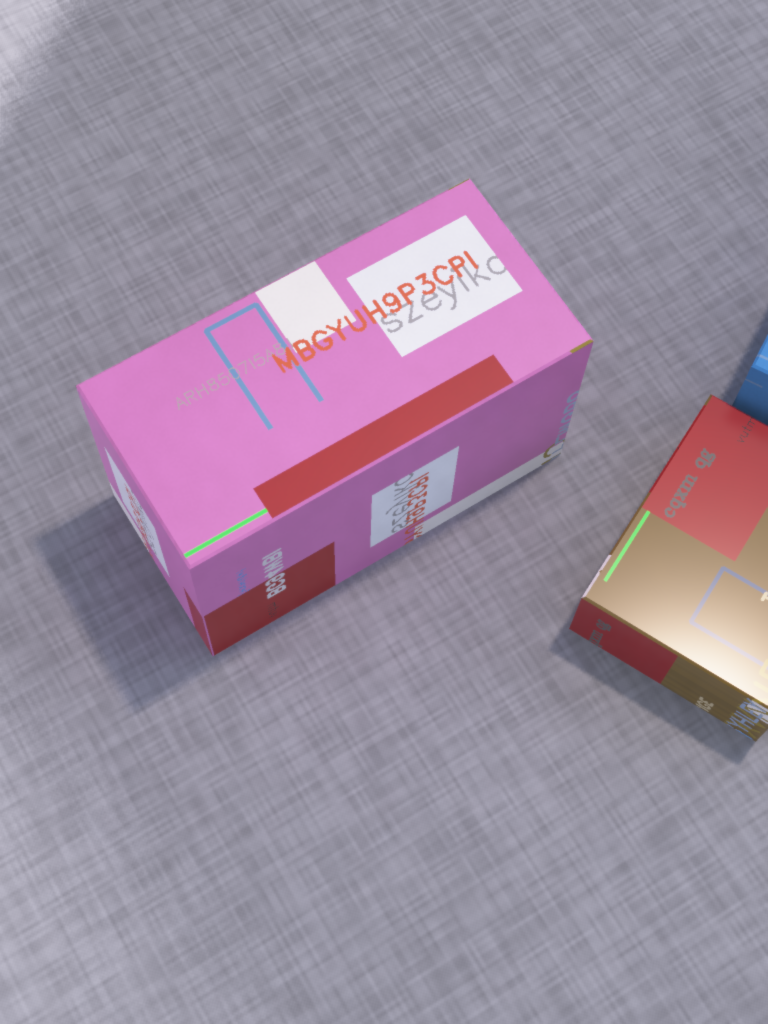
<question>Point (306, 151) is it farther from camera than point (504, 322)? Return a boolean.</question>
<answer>True</answer>
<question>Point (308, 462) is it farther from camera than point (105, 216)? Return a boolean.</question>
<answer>False</answer>
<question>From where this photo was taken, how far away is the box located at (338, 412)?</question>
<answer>44.8 cm from the camera.</answer>
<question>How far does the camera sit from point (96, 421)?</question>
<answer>Somewhere near 44.9 cm.</answer>
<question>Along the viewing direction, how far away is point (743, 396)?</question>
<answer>Somewhere near 50.7 cm.</answer>
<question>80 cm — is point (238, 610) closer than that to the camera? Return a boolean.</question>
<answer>True</answer>
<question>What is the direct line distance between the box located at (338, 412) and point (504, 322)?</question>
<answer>5.6 cm</answer>
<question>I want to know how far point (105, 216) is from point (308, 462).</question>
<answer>I'd say 17.2 cm.</answer>
